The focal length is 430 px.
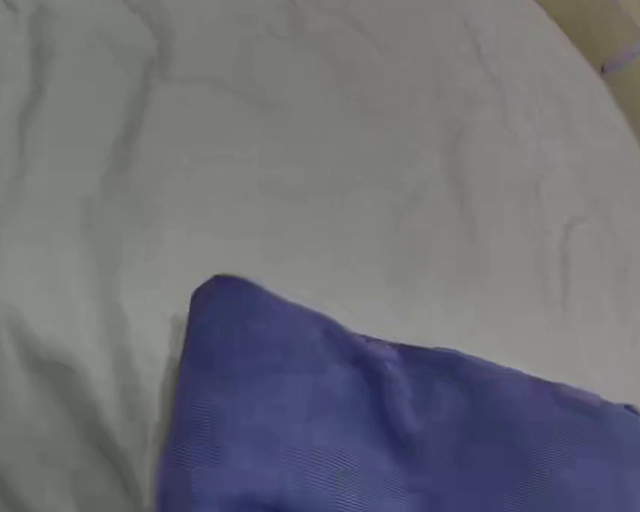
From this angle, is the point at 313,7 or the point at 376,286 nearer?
the point at 376,286

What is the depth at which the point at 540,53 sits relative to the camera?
19.75 inches

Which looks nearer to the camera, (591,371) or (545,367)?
(545,367)

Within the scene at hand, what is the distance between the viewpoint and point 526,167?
0.263 meters

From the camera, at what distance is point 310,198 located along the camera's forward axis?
0.463 ft

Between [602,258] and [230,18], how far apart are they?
30.2 centimetres

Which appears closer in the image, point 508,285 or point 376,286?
point 376,286

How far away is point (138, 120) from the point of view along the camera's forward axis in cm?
12.3

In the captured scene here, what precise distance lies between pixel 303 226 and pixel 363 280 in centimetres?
2.6

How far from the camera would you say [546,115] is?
35.6cm

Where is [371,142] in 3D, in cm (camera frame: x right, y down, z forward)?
(2.1, -4.7, 17.3)

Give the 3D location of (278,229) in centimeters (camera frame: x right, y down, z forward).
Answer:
(-1.2, -0.8, 12.9)

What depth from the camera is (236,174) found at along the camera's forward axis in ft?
0.422

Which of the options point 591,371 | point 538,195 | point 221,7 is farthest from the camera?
point 538,195

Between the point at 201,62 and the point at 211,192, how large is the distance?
5.7cm

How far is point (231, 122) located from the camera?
0.136m

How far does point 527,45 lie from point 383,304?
0.496 meters

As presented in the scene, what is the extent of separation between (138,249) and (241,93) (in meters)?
0.071

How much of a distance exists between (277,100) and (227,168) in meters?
0.042

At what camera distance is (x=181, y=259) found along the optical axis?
0.352 ft

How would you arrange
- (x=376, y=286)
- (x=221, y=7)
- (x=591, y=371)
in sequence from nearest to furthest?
(x=376, y=286), (x=221, y=7), (x=591, y=371)

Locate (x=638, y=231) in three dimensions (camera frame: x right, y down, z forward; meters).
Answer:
(0.386, -0.057, 0.440)

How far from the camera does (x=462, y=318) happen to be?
159mm
